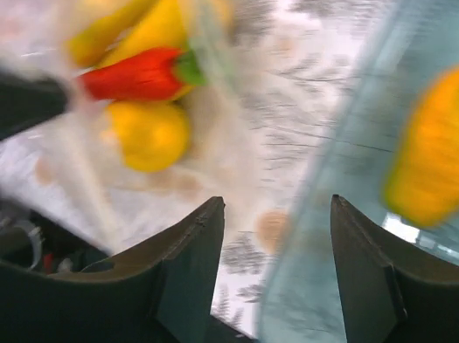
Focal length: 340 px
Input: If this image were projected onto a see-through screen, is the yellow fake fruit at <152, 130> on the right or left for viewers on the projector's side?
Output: left
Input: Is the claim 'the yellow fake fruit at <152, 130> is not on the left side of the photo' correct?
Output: no
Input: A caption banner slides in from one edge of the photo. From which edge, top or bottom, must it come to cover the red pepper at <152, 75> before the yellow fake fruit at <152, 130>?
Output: top
